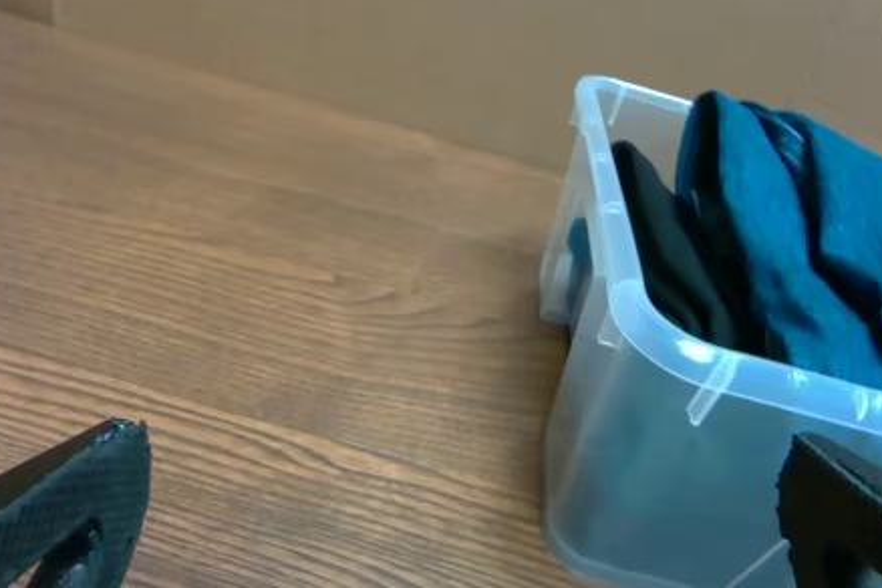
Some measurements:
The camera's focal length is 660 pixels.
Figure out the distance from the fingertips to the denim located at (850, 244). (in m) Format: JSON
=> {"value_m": 0.252}
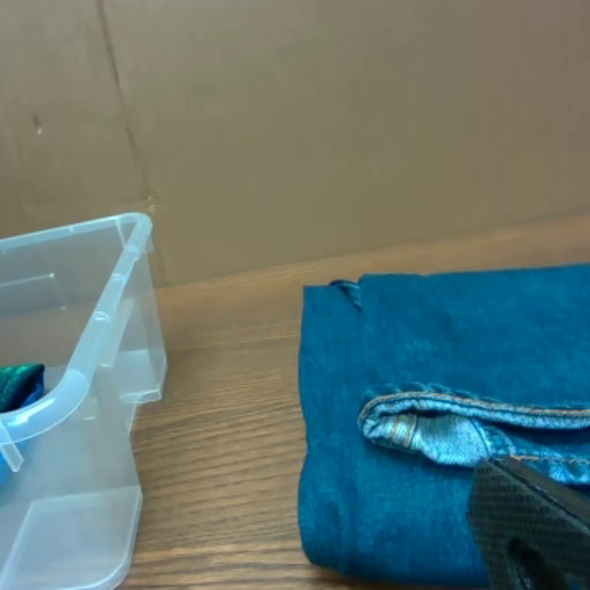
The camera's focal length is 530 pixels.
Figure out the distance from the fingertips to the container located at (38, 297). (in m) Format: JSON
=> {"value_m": 0.418}
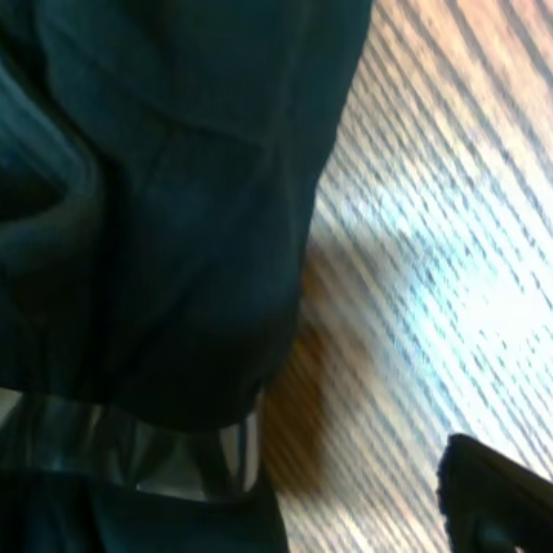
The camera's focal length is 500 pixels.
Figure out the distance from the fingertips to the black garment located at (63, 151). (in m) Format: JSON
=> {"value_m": 0.070}
